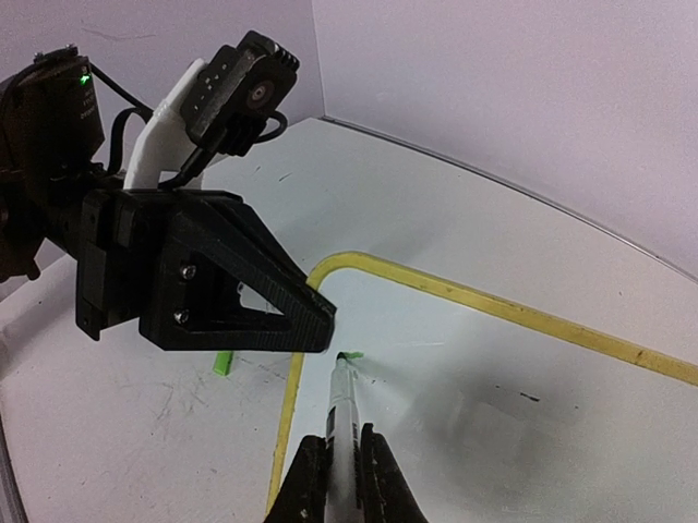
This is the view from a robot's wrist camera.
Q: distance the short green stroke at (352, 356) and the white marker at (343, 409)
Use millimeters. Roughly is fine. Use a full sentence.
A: Between the short green stroke at (352, 356) and the white marker at (343, 409), the distance is 40 mm.
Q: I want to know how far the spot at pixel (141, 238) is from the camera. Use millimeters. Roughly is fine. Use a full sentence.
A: The spot at pixel (141, 238) lies at roughly 135 mm from the camera.
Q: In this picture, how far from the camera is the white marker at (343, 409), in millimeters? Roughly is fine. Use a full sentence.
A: The white marker at (343, 409) sits 105 mm from the camera.
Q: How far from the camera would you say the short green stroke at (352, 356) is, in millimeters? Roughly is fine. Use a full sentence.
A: The depth of the short green stroke at (352, 356) is 144 mm.
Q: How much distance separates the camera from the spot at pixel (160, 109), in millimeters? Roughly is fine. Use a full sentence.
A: The distance from the camera to the spot at pixel (160, 109) is 142 mm.
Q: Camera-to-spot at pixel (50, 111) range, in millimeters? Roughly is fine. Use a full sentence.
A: The camera sees the spot at pixel (50, 111) at a depth of 136 mm.
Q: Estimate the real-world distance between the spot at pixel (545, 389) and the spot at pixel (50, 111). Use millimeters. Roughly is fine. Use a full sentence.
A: Measured in 3D, the distance from the spot at pixel (545, 389) to the spot at pixel (50, 111) is 242 mm.
